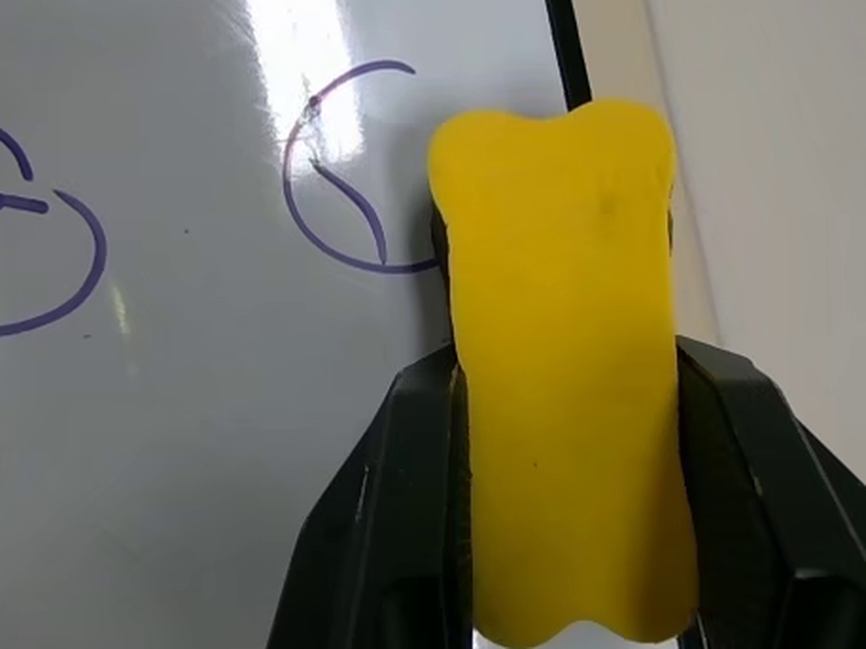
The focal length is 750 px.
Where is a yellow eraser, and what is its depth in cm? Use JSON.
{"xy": [551, 205], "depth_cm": 9.4}
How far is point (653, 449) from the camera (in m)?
0.088
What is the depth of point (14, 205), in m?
0.102
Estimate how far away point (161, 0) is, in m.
0.108
